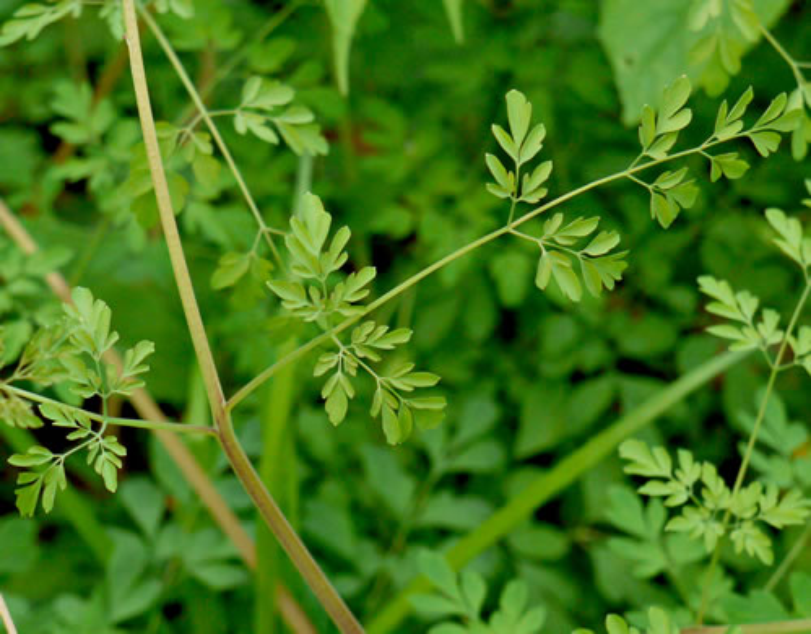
The longest visible dimension of the green plant sprig at 475,246 is 122 mm.
The camera is separated from the green plant sprig at 475,246 by 266 mm.
